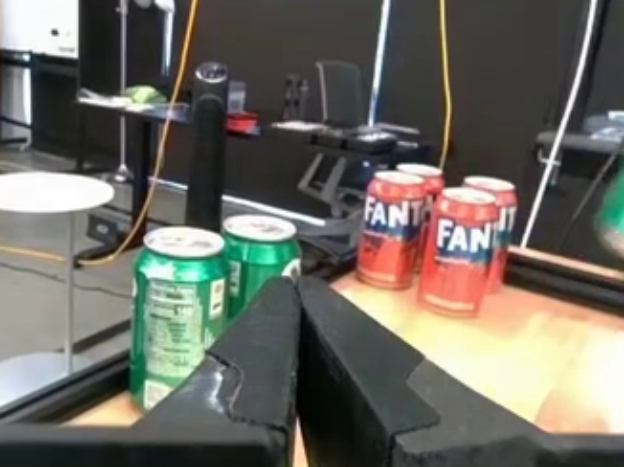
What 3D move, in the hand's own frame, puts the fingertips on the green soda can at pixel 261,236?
right: 13 millimeters, down: 115 millimeters, forward: 301 millimeters
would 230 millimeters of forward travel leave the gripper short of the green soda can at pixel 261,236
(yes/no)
yes
